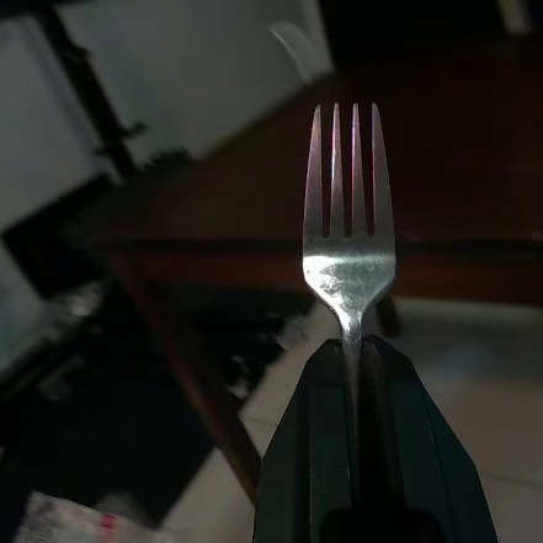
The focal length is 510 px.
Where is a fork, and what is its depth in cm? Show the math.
Position in the image: (349, 261)
Endpoints: (304, 275), (393, 275)
Apparent size = 393 - 304 = 89 px
Actual size: about 2.1 cm
Distance = focal length * actual size / apparent size = 510 * 2.1 / 89 = 12.0 cm
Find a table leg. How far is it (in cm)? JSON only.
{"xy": [201, 382], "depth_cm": 74.4}
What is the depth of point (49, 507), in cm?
101.8
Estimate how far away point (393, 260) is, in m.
0.115
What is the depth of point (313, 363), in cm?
9.8
